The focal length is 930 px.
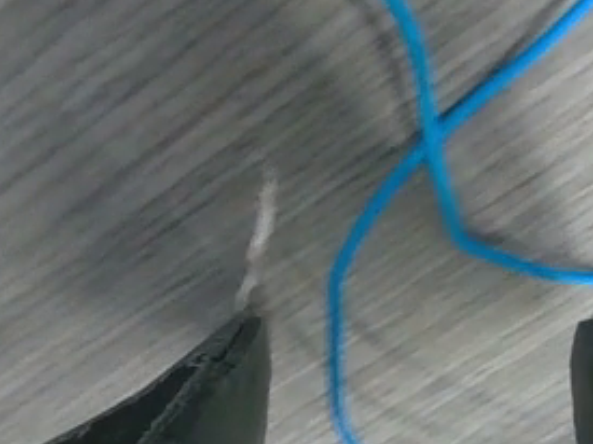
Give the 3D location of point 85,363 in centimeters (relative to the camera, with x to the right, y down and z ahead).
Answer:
(-3.3, 2.2, 15.5)

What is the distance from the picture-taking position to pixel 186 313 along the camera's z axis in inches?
5.93

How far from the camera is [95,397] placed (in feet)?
0.52

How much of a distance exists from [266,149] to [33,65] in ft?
0.10

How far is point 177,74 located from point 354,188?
3.1 cm

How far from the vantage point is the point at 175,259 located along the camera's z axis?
0.14 metres

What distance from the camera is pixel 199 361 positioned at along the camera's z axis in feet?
0.40

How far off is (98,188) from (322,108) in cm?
3.3

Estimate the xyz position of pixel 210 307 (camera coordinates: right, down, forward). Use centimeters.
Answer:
(-1.3, 1.3, 15.0)

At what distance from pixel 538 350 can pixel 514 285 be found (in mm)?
17

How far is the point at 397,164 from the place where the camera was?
0.451 feet

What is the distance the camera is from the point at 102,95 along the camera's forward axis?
128 mm

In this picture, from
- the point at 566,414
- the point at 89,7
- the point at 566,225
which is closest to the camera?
the point at 89,7

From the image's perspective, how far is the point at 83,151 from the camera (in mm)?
133

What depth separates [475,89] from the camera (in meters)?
0.13

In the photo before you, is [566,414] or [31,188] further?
[566,414]

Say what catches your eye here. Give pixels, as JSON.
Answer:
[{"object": "blue cable", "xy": [425, 145]}]

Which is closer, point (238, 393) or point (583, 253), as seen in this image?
point (238, 393)
